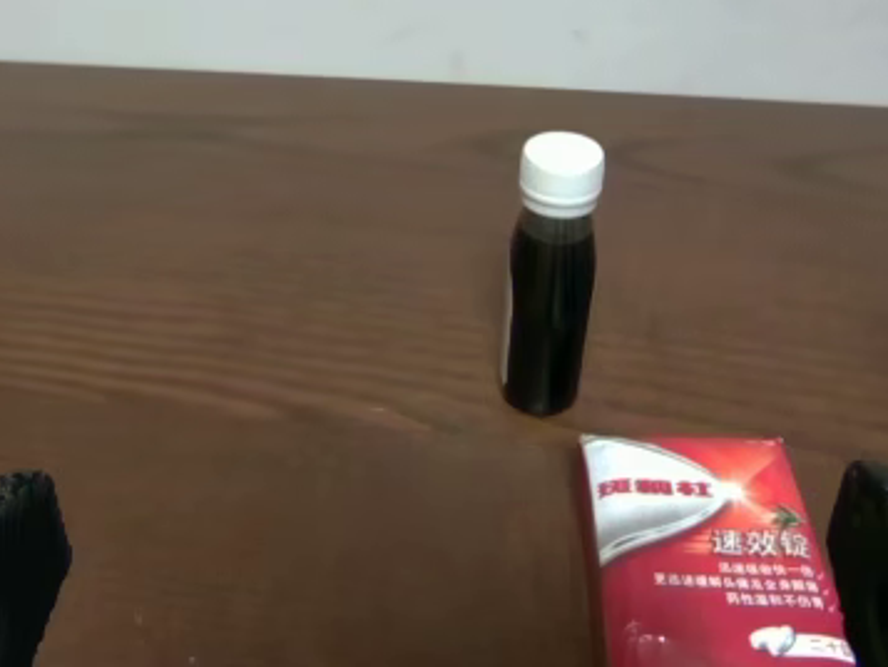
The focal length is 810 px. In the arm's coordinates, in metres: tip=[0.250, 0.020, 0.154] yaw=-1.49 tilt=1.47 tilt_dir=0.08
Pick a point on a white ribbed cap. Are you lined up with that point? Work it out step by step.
White ribbed cap: at (563, 158)
Going straight down, the gripper lands: below the image
Error right in the image ≈ 0.049 m
Error up in the image ≈ 0.194 m
Image right, in the arm's axes = (cos(yaw), sin(yaw)) = (cos(-1.49), sin(-1.49)) = (0.081, -0.997)
Image up, in the arm's axes = (-sin(yaw), cos(yaw)) = (0.997, 0.081)
Move = error right × image right + error up × image up = 0.049 × (0.081, -0.997) + 0.194 × (0.997, 0.081) = (0.197, -0.033) m
Goal = tip + move = (0.250, 0.020) + (0.197, -0.033) = (0.447, -0.013) m
Length of the move = √(0.197² + (-0.033)²) = 0.200 m
Lined up (within 0.02 m)? 0.200 ≥ 0.02, so no
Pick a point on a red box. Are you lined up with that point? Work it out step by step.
Red box: at (717, 596)
Going straight down, the gripper lands: below the image
Error right in the image ≈ 0.085 m
Error up in the image ≈ 0.073 m
Image right, in the arm's axes = (cos(yaw), sin(yaw)) = (cos(-1.49), sin(-1.49)) = (0.081, -0.997)
Image up, in the arm's axes = (-sin(yaw), cos(yaw)) = (0.997, 0.081)
Move = error right × image right + error up × image up = 0.085 × (0.081, -0.997) + 0.073 × (0.997, 0.081) = (0.080, -0.079) m
Goal = tip + move = (0.250, 0.020) + (0.080, -0.079) = (0.330, -0.059) m
Length of the move = √(0.080² + (-0.079)²) = 0.112 m
Lined up (within 0.02 m)? 0.112 ≥ 0.02, so no
